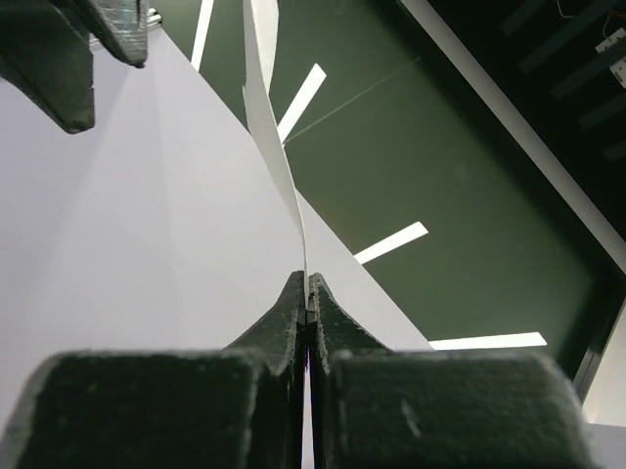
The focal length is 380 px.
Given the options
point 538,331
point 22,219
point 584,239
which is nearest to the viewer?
point 22,219

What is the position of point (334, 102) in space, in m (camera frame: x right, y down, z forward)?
(0.072, -0.424, 1.213)

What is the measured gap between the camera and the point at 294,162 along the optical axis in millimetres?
1089

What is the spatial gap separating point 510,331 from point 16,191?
1.337 metres

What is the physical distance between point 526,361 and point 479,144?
154.8 cm

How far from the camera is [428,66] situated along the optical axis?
4.714ft

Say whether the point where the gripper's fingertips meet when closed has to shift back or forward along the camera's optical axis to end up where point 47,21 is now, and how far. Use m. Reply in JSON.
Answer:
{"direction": "forward", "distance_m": 0.029}

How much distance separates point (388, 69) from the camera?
1350 millimetres

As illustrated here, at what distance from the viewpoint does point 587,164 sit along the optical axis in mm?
1447

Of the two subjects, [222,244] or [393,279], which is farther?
[393,279]

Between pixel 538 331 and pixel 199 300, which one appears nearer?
pixel 199 300

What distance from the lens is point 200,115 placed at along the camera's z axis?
2.860ft

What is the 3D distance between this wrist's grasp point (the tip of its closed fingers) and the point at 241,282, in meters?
0.660

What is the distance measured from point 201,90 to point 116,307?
1.711 ft

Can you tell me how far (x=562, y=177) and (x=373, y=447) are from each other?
176.6cm

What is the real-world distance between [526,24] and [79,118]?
1629 mm

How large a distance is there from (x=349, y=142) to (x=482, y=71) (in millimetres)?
727

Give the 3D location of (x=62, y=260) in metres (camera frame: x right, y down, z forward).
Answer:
(-0.447, 0.044, 0.680)

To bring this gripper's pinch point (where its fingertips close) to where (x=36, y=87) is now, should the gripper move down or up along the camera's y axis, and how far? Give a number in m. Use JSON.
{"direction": "up", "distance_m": 0.082}

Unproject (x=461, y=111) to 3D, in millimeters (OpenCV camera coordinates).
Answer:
(562, -465, 1429)

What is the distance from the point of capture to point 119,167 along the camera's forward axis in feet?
2.517

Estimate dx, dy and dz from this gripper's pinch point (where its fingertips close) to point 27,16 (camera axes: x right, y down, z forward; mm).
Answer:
(-126, -117, 23)

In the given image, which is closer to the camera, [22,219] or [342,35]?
[22,219]

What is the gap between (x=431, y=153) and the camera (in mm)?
1308

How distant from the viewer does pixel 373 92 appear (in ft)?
4.230

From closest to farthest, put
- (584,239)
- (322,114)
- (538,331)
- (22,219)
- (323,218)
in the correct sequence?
(22,219), (323,218), (322,114), (538,331), (584,239)

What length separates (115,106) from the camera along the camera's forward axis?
803mm
